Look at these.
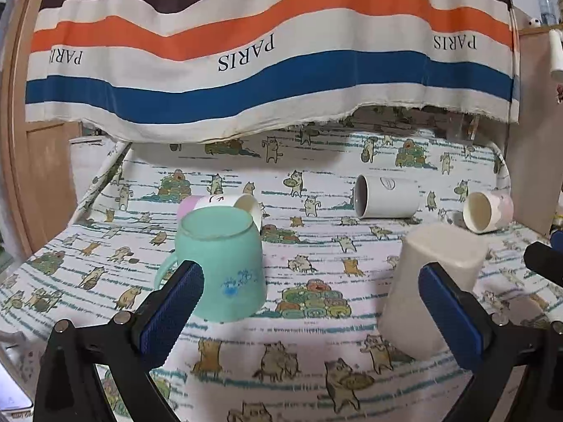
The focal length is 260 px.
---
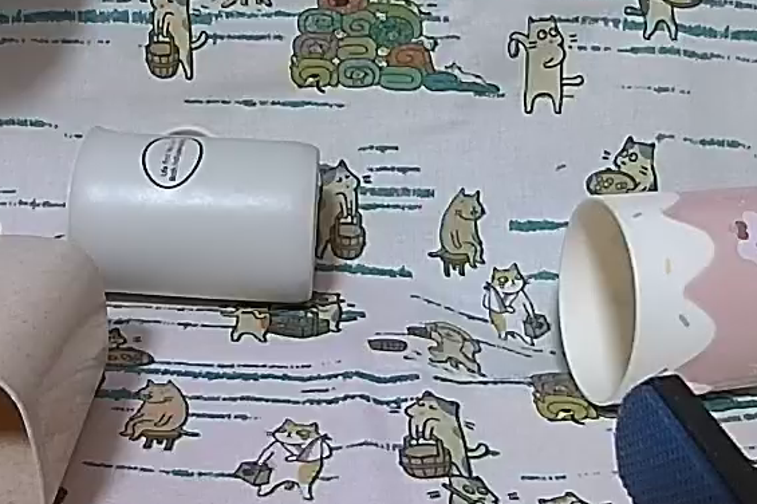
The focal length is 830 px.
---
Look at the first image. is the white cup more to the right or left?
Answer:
right
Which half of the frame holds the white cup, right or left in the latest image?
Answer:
left
